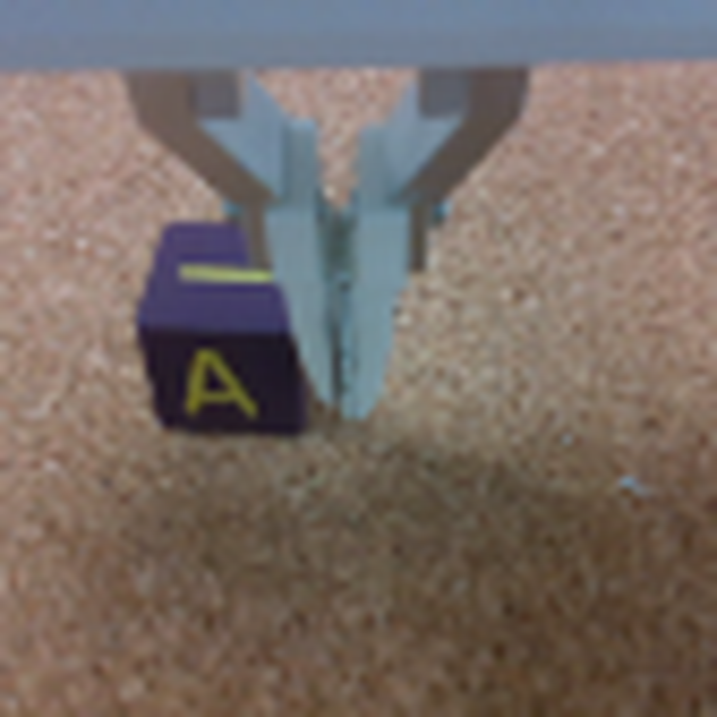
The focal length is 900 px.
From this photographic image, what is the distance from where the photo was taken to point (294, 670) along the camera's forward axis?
0.17 metres

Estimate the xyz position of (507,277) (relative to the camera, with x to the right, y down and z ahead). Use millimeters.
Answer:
(39, -23, 249)

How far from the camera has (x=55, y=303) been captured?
239 millimetres

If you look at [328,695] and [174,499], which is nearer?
[328,695]

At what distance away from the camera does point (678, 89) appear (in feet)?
1.03

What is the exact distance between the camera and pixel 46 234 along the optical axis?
258mm

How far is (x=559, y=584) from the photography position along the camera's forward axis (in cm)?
18.6

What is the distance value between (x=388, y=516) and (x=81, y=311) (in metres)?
0.10

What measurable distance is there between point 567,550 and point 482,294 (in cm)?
8.0

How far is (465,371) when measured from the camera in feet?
0.74

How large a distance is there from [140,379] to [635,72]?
0.21 meters

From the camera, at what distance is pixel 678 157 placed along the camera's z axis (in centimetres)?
28.8

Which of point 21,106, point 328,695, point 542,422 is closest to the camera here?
point 328,695

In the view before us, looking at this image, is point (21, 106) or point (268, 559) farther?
point (21, 106)

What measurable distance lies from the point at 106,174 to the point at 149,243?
0.120 ft

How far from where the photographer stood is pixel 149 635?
0.580 feet

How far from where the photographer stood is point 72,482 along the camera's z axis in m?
0.20

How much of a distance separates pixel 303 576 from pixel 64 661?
0.158 feet

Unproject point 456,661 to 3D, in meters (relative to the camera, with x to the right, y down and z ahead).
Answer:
(0.017, 0.058, 0.174)

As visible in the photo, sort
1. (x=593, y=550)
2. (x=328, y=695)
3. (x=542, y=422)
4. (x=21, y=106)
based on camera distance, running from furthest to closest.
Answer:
(x=21, y=106)
(x=542, y=422)
(x=593, y=550)
(x=328, y=695)

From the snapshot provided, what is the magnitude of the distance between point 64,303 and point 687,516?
16.3cm

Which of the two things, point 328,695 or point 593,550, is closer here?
point 328,695

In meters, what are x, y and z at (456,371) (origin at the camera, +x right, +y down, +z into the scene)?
(0.022, 0.003, 0.225)
